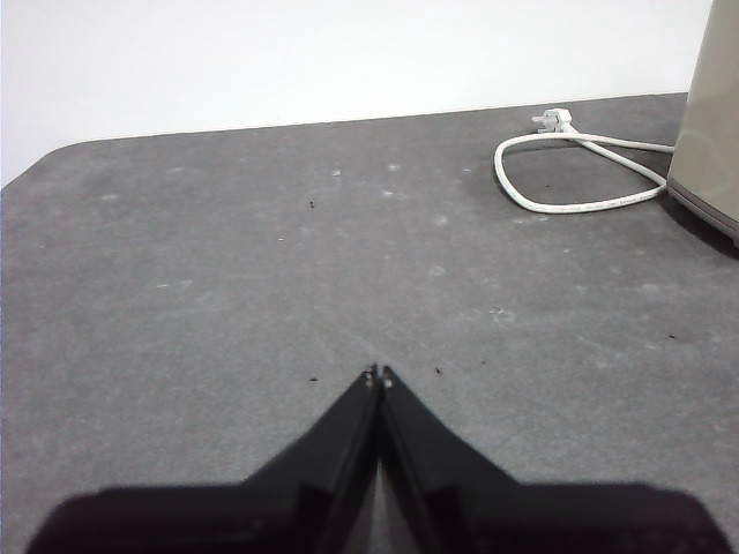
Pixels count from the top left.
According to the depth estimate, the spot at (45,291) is 0.403 metres from the camera.
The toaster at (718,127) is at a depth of 0.388 metres.
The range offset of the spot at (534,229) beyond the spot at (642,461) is 0.199 metres.
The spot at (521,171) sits 0.559 metres from the camera.
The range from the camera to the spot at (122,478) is 0.258 metres.
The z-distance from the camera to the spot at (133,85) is 0.688 metres.
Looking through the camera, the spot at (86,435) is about 0.281 metres away.
